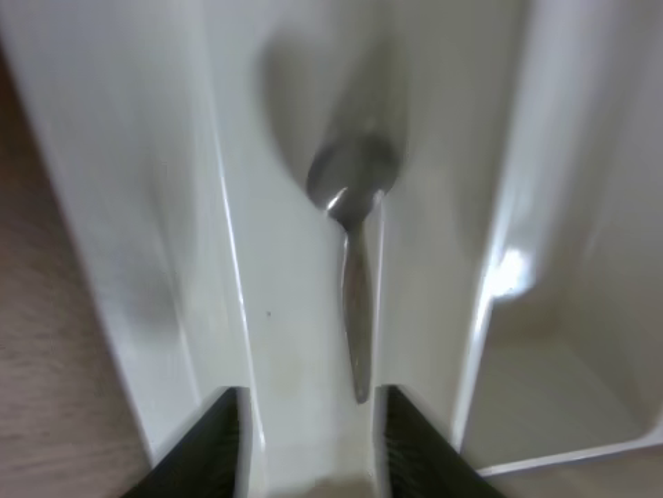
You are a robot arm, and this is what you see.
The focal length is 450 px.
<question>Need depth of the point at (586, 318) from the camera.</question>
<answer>about 7 inches</answer>
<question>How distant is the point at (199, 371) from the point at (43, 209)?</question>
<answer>about 3 inches</answer>
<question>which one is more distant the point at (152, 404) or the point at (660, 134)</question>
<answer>the point at (152, 404)</answer>
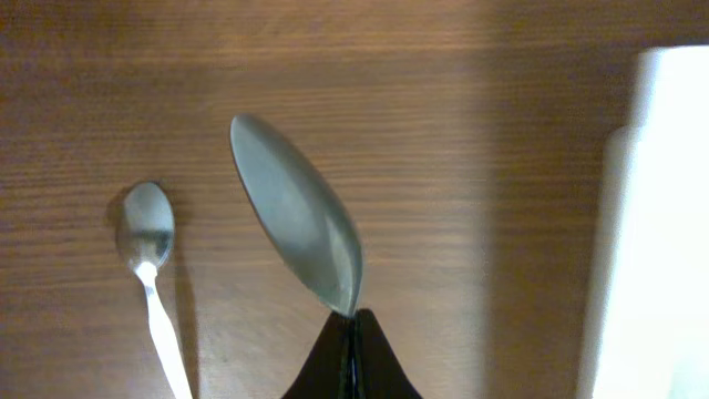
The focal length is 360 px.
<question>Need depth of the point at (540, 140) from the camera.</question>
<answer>about 7 inches</answer>
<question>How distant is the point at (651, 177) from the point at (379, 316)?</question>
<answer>about 6 inches</answer>
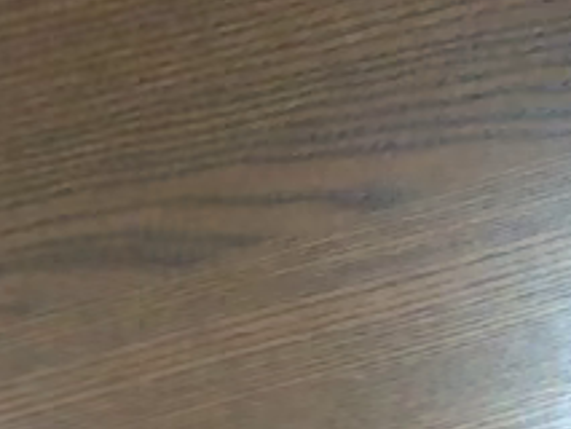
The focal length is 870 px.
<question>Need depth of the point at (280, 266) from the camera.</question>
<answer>about 9 inches</answer>
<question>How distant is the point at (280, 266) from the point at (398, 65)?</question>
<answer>about 2 inches</answer>
